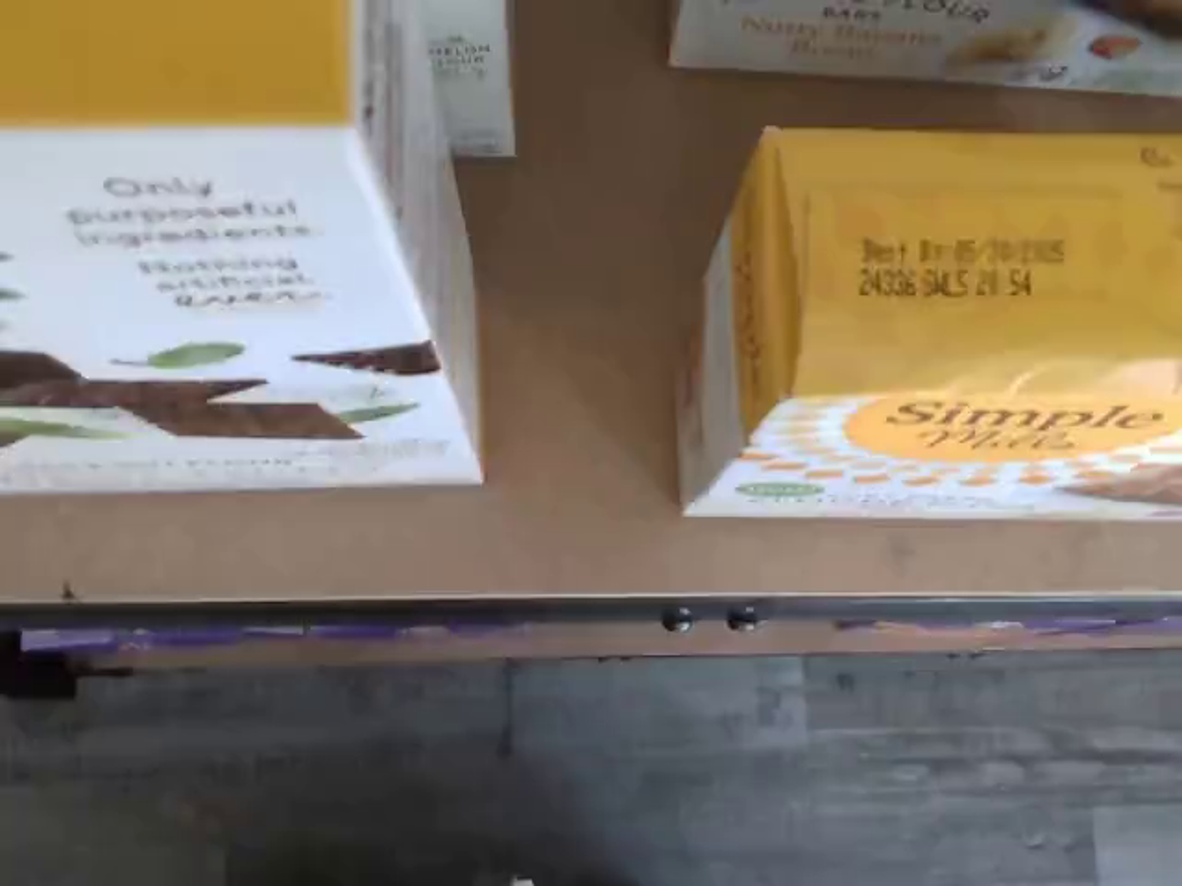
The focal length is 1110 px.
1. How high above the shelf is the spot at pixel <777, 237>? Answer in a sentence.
The spot at pixel <777, 237> is 13.2 centimeters above the shelf.
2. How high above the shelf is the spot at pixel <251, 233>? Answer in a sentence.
The spot at pixel <251, 233> is 17.4 centimeters above the shelf.
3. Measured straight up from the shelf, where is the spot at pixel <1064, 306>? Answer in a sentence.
Relative to the shelf, the height of the spot at pixel <1064, 306> is 13.8 centimeters.
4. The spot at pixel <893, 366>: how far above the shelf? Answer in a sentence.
The spot at pixel <893, 366> is 13.5 centimeters above the shelf.
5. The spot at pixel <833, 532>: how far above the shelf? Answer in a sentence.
Measured up from the shelf, the spot at pixel <833, 532> is at 0.0 centimeters.
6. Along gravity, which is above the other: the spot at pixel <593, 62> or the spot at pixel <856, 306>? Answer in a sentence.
Of the spot at pixel <593, 62> and the spot at pixel <856, 306>, the spot at pixel <856, 306> is higher.
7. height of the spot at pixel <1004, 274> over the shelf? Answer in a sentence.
Relative to the shelf, the height of the spot at pixel <1004, 274> is 13.8 centimeters.
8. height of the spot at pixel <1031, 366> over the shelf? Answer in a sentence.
Measured up from the shelf, the spot at pixel <1031, 366> is at 13.5 centimeters.
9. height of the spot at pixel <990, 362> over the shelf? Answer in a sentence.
The spot at pixel <990, 362> is 13.6 centimeters above the shelf.
